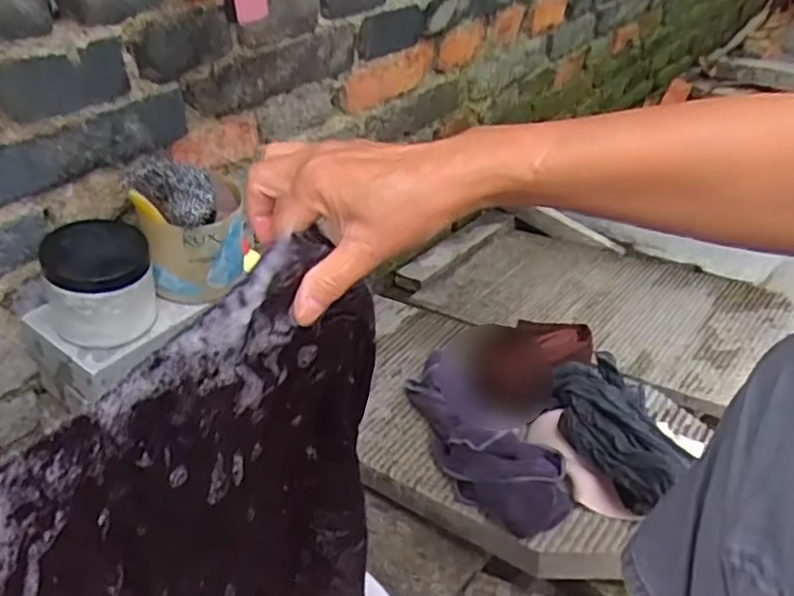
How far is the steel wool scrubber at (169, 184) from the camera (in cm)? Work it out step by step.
Endpoints: (125, 168), (216, 212)
Physical span ≈ 9.3 cm
Apparent span = √((216 - 125)² + (212 - 168)²) = 101 px
Focal length ≈ 680 px
Depth = focal length · physical span / apparent span = 680 · 9.3 / 101 = 62.6 cm
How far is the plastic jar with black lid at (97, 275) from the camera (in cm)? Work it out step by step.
Endpoints: (97, 219), (97, 348)
Physical span ≈ 11.7 cm
Apparent span = 348 - 219 = 129 px
Depth = focal length · physical span / apparent span = 680 · 11.7 / 129 = 61.7 cm
